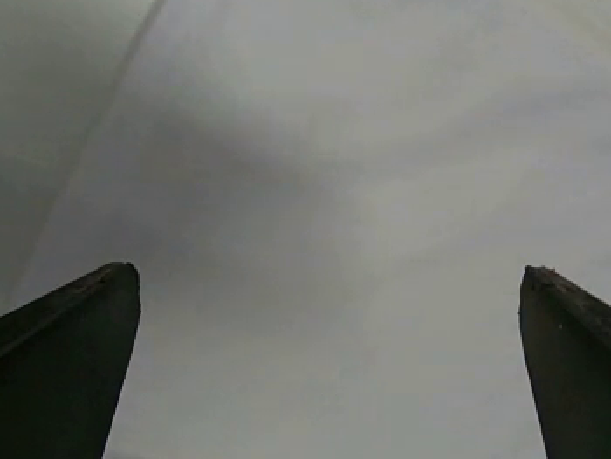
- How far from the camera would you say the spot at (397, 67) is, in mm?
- Around 245 millimeters.
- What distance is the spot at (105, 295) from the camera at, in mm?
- Around 135 millimeters.
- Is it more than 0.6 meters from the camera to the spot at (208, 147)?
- No.
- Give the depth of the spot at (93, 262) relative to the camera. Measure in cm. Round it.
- Around 25 centimeters.
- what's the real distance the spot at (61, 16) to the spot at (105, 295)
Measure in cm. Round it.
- Around 12 centimeters.
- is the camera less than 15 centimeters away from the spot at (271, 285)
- No.
